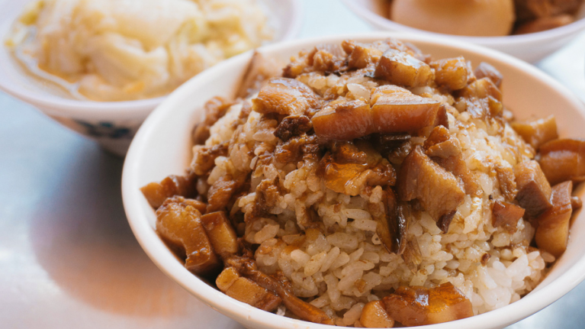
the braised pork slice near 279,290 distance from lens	158 mm
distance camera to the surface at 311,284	159 mm
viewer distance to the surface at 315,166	160 mm
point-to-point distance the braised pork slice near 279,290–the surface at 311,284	8 mm
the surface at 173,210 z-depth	165 mm
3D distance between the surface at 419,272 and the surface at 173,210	61 mm
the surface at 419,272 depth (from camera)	159 mm
